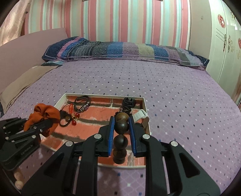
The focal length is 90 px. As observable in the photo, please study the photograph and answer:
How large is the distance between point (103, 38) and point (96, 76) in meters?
1.161

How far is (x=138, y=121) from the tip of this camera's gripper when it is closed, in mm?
175

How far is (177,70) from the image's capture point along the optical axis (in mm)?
716

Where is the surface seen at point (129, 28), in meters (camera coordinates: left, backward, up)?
(-0.153, -1.205, 1.074)

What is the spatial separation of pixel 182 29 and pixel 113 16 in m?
1.193

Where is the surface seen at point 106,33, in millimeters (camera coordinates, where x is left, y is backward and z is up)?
(237, -1289, 1041)

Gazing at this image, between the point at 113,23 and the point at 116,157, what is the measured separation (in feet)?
5.430

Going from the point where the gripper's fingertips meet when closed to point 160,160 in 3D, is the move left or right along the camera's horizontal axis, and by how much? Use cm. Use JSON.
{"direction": "right", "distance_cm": 2.5}

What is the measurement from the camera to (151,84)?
0.479 metres

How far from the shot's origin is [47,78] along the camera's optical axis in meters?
0.572

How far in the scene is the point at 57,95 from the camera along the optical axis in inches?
15.70

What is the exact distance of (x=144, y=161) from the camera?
0.604ft

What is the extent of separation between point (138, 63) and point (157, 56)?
0.270 m

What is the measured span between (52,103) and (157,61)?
93.6 centimetres

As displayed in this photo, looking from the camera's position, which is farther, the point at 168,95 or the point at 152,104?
the point at 168,95

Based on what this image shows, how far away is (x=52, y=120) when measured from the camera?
143 mm

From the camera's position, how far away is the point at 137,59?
86.2 centimetres

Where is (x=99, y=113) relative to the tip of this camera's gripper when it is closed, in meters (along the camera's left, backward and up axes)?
(0.072, -0.186, -0.026)

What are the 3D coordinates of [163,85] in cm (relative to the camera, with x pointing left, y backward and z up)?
(-24.1, -47.3, 5.6)

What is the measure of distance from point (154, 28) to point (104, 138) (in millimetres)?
1643

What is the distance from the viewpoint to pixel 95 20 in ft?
3.752

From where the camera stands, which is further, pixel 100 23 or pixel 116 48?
pixel 100 23

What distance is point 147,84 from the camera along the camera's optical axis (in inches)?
18.83

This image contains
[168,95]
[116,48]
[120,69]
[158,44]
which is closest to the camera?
[168,95]

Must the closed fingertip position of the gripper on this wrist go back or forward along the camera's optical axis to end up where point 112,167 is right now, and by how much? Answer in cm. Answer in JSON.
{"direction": "forward", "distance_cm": 4.1}

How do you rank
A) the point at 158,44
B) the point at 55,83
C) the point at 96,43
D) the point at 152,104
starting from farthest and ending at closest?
1. the point at 158,44
2. the point at 96,43
3. the point at 55,83
4. the point at 152,104

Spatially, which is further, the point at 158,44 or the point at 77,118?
the point at 158,44
